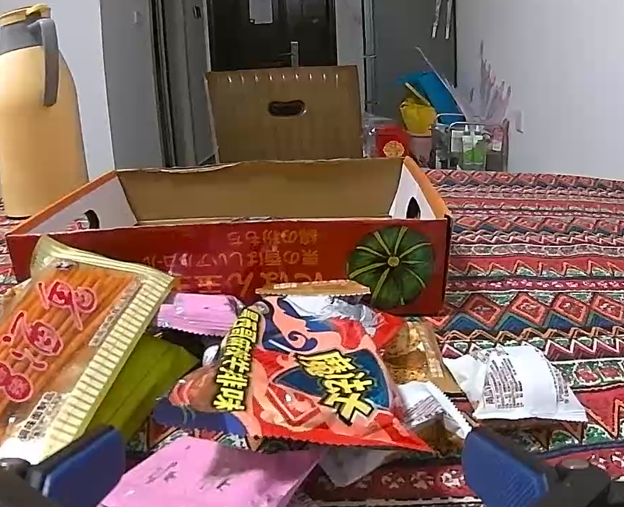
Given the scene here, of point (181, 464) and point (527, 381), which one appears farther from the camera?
point (527, 381)

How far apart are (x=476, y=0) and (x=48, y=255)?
2617 mm

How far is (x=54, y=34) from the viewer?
0.595 m

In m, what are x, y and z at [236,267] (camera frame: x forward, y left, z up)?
(0.348, 0.051, -0.009)

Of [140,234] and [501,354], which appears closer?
[501,354]

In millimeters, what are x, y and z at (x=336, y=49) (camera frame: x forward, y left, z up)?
(4642, -240, 1922)

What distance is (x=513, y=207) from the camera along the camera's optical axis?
2.008 ft

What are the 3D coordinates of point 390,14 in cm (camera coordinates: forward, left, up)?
(287.1, -47.3, 143.8)

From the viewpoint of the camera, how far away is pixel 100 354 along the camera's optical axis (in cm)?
23.7

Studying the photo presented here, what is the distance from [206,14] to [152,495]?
5073mm

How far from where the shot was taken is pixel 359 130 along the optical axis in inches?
51.79

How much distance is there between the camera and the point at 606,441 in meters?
0.221

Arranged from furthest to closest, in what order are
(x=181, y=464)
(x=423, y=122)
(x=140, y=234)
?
(x=423, y=122) → (x=140, y=234) → (x=181, y=464)

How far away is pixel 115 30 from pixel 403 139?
1875 millimetres

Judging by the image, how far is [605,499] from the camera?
0.074 metres

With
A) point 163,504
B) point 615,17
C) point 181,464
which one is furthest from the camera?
point 615,17

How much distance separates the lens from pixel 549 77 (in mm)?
1542

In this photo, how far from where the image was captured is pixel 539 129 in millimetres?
1676

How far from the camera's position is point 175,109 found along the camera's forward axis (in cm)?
392.7

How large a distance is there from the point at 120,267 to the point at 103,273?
0.015 meters

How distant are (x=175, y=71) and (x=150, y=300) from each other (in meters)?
4.010

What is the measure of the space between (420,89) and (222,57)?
8.641 feet

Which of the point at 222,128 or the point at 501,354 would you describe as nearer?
the point at 501,354
